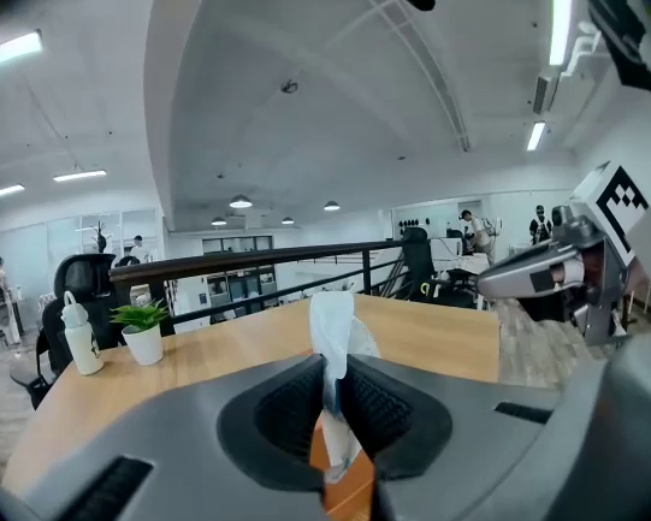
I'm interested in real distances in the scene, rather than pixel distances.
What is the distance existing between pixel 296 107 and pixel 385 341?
12.184ft

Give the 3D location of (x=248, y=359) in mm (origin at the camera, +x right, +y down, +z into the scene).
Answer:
(-199, 251, 412)

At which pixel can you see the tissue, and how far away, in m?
(332, 319), 0.106 m

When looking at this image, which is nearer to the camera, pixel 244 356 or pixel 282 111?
pixel 244 356

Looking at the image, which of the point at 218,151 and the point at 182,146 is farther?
the point at 218,151

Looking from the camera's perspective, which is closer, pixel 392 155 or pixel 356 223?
pixel 392 155

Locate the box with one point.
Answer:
(348, 491)

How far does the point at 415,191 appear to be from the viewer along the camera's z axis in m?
5.089

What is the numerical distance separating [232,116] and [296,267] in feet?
19.185

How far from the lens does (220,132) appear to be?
2.910 meters

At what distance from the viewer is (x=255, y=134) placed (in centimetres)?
317.8

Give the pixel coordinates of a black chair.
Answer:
(77, 286)

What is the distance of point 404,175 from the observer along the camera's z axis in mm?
4999

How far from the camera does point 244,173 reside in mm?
4661

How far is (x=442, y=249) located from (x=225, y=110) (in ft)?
13.075

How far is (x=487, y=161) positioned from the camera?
365.7cm

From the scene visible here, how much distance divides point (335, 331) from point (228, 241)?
275.82 inches

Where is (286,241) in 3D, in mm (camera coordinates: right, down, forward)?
(-1388, -694, 6443)

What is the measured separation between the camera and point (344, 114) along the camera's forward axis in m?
2.933

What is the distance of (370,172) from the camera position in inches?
208.59
